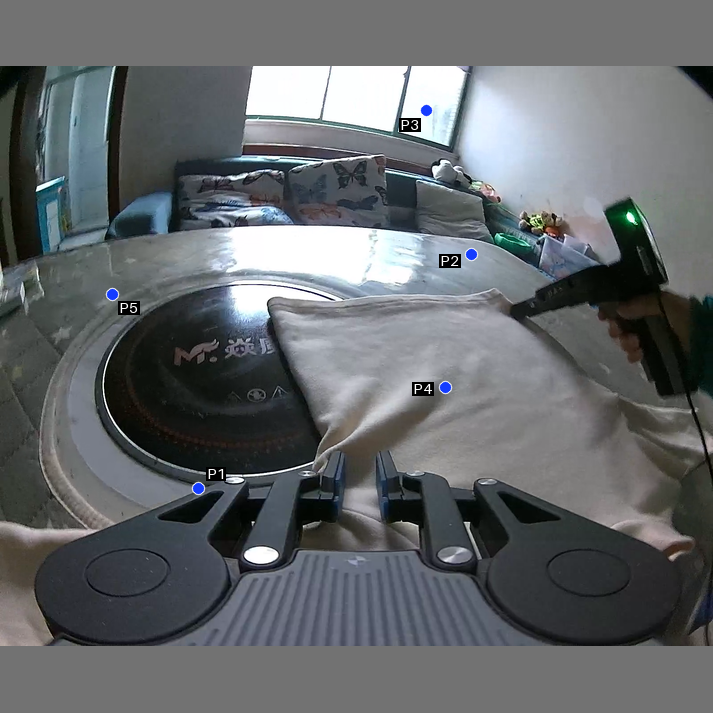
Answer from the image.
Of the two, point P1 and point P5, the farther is point P5.
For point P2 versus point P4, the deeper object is point P2.
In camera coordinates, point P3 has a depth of 2294 millimetres.
